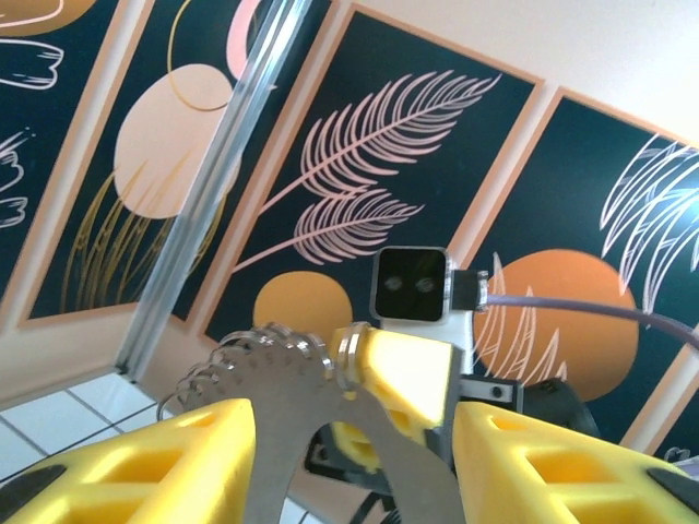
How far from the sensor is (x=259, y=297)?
0.76 meters

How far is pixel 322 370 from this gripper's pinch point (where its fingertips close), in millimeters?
62

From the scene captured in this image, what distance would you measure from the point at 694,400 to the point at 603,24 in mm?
540

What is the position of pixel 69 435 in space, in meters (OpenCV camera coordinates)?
(-0.371, 0.228, 0.570)

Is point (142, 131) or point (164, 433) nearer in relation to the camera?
point (164, 433)

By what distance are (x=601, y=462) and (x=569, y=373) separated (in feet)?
2.13

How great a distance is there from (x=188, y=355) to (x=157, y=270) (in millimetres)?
166

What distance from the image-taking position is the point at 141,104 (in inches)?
22.00

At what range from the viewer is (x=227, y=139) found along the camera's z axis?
2.384 feet

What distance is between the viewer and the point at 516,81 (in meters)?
0.63

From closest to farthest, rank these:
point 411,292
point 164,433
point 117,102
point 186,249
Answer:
1. point 164,433
2. point 411,292
3. point 117,102
4. point 186,249

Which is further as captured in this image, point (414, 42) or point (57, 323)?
point (414, 42)

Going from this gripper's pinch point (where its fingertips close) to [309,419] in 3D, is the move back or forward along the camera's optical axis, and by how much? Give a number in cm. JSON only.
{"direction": "forward", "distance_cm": 6.1}

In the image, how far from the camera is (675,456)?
0.60 meters

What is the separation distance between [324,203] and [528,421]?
0.66m

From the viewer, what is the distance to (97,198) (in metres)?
0.57

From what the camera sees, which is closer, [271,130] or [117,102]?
[117,102]

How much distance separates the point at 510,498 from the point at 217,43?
70.0 cm

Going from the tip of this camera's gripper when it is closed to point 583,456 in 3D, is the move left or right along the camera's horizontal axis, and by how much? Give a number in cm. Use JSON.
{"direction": "right", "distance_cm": 3.7}

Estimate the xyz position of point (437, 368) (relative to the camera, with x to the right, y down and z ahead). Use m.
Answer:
(0.033, 0.038, 0.159)

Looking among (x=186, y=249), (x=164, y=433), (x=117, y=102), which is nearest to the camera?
(x=164, y=433)

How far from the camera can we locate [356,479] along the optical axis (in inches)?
7.25

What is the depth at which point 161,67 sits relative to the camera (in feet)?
1.82

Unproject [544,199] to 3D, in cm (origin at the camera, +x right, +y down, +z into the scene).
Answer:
(29.0, -9.6, 63.2)

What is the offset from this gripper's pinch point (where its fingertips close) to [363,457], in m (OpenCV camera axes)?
(0.005, 0.044, 0.079)

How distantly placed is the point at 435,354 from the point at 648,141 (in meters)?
0.61

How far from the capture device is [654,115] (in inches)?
23.22
